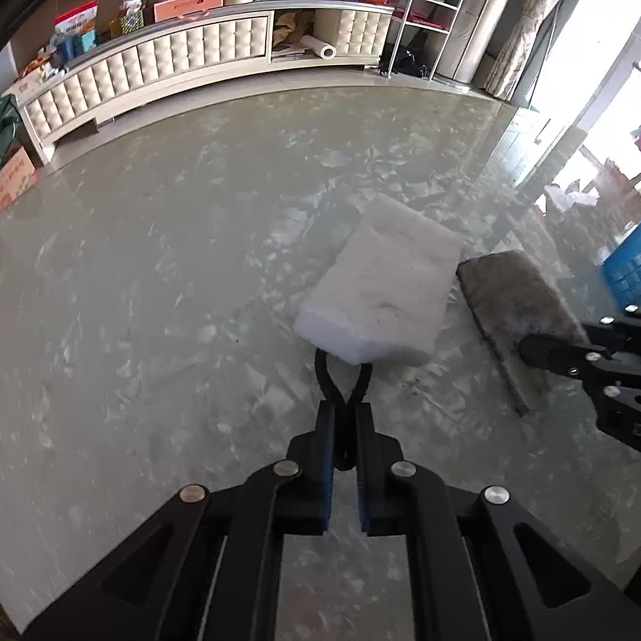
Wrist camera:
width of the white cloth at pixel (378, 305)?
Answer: It's about 0.054 m across.
